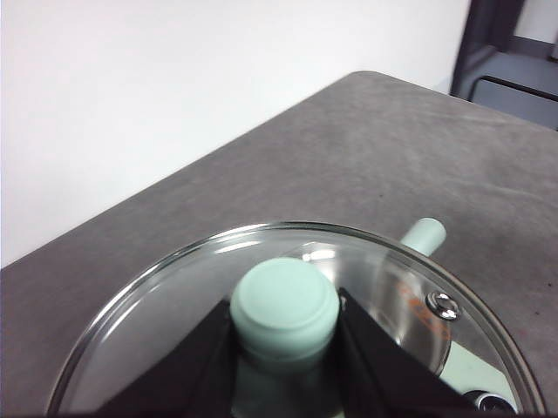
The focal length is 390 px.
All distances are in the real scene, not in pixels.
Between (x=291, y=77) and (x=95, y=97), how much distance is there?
1.252ft

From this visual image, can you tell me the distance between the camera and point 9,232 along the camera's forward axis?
49.9cm

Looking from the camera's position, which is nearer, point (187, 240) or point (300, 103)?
point (187, 240)

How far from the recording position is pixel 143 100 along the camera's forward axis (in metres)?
0.55

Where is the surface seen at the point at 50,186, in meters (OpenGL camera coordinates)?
(-0.302, 0.029, -0.511)

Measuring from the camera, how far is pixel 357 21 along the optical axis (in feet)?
2.76

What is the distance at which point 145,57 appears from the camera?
0.52 metres

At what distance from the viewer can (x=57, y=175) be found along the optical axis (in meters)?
0.51

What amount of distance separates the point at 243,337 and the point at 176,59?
0.54 metres

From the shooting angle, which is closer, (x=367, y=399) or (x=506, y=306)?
(x=367, y=399)

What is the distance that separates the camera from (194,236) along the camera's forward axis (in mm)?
550

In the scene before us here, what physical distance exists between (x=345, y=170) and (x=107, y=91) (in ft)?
1.21

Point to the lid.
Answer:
(349, 287)

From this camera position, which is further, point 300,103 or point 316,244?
point 300,103

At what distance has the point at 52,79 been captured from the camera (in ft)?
1.49

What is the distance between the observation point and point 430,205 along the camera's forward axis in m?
0.60

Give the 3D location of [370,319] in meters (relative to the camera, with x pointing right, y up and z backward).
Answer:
(0.021, -0.027, -0.098)

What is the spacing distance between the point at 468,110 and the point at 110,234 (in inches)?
27.40
